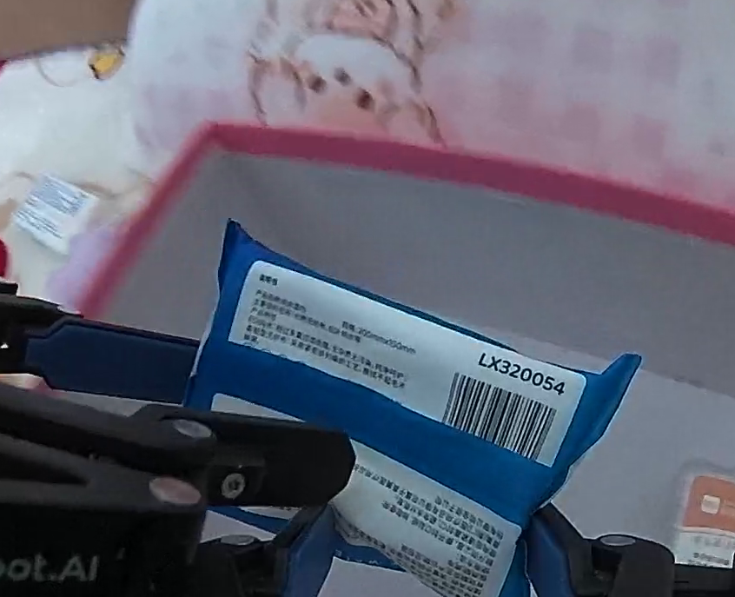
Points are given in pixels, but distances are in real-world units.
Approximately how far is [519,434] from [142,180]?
330 millimetres

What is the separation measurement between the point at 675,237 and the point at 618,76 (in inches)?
3.12

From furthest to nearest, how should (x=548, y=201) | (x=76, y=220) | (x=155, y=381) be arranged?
1. (x=76, y=220)
2. (x=548, y=201)
3. (x=155, y=381)

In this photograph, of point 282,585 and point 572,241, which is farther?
point 572,241

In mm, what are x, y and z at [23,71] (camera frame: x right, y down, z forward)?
(-318, -215, 518)

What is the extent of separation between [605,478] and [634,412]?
2.9 centimetres

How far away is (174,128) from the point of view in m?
0.336

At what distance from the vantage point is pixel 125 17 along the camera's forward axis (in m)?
0.435

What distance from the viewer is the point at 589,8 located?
207 millimetres

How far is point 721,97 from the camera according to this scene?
191 millimetres

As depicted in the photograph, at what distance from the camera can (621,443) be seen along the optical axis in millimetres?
226

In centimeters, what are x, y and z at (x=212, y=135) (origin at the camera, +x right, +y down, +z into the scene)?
(-5.6, -5.9, 22.6)

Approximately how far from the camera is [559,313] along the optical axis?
9.11 inches

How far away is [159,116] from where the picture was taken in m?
0.333

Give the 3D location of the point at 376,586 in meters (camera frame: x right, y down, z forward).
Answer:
(0.002, 0.104, 0.222)

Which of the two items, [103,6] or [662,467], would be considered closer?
[662,467]

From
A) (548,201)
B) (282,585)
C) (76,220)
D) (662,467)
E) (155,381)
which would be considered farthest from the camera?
(76,220)

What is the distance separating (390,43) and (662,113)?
10.9 centimetres

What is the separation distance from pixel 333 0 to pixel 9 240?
0.286 metres

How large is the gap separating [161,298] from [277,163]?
2.47 inches

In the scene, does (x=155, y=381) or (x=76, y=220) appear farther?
(x=76, y=220)

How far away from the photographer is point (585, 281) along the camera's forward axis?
205mm

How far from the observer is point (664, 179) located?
21.0 cm
